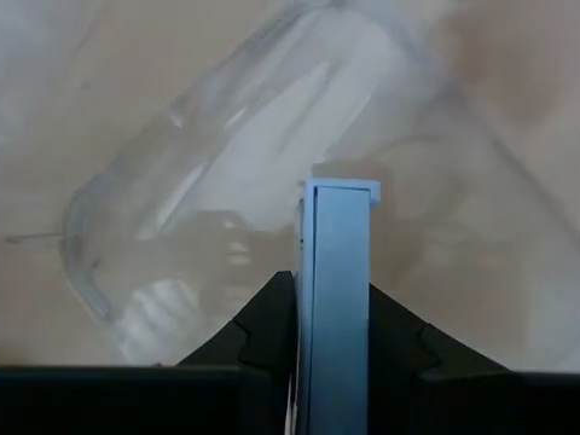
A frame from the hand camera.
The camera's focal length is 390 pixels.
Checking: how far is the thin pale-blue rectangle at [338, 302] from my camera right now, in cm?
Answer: 7.6 cm
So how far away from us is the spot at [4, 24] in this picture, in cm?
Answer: 14.2 cm
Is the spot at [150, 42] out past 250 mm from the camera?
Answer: nope
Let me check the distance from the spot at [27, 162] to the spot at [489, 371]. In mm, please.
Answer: 160 mm
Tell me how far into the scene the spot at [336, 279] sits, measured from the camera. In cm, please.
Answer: 7.7 cm
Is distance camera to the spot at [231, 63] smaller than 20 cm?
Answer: yep
